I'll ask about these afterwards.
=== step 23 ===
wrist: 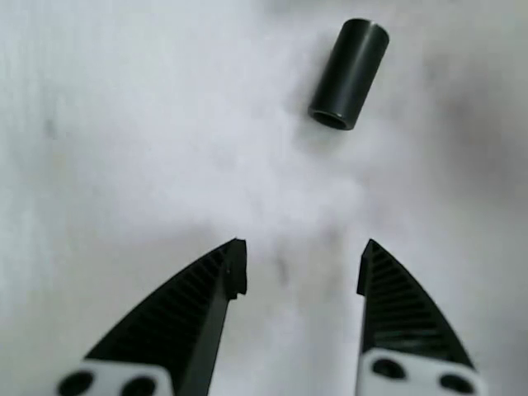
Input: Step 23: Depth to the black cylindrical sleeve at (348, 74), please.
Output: Roughly 127 mm.
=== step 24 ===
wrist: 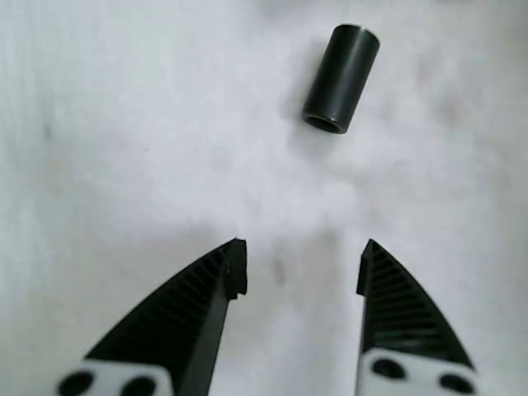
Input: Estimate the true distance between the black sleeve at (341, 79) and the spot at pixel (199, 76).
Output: Roughly 62 mm.
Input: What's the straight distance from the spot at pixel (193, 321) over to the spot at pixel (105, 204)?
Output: Roughly 85 mm.
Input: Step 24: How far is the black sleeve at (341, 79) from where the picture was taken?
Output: Roughly 129 mm.
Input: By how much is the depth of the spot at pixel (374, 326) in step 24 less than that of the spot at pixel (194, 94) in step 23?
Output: 66 mm.
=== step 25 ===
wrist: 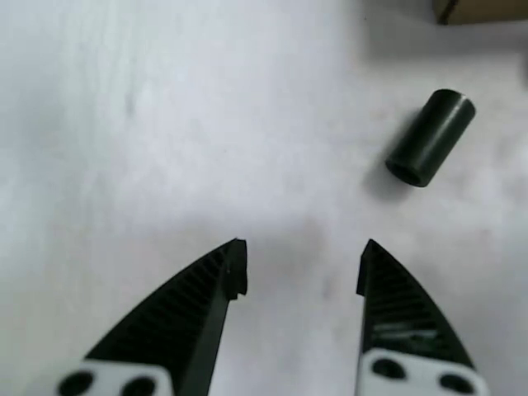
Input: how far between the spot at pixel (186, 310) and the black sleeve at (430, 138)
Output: Roughly 103 mm.
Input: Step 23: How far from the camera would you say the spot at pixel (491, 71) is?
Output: Roughly 137 mm.
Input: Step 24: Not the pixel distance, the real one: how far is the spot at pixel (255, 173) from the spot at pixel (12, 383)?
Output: Roughly 134 mm.
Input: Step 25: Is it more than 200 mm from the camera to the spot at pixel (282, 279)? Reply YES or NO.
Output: NO.
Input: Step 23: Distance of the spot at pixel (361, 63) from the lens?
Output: Roughly 127 mm.
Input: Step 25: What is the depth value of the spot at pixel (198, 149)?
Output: Roughly 161 mm.
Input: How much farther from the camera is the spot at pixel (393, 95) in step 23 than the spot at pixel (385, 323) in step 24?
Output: 53 mm.
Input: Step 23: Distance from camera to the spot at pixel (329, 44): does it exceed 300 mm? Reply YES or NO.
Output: NO.
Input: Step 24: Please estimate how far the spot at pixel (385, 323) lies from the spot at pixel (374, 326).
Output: Roughly 3 mm.
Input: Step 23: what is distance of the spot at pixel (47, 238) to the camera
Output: Roughly 157 mm.
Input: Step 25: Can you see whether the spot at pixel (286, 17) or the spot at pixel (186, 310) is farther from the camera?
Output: The spot at pixel (286, 17).
